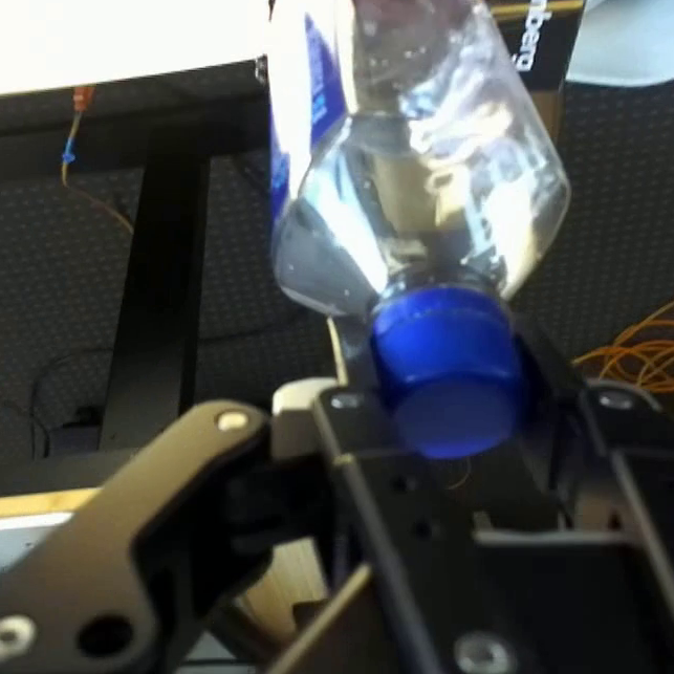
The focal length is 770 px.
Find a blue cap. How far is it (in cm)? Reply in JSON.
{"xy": [450, 371], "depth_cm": 14.7}
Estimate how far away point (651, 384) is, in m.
1.760
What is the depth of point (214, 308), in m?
1.537
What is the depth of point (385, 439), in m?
0.114
